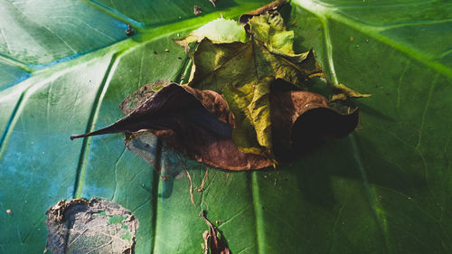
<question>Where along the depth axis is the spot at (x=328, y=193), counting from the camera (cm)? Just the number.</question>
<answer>16.9</answer>
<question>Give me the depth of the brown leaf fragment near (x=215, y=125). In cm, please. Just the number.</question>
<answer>17.2</answer>
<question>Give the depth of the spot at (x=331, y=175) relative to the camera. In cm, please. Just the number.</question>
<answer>17.0</answer>
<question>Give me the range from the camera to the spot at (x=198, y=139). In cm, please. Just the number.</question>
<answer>17.3</answer>
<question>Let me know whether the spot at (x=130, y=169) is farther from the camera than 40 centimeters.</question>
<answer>No.</answer>
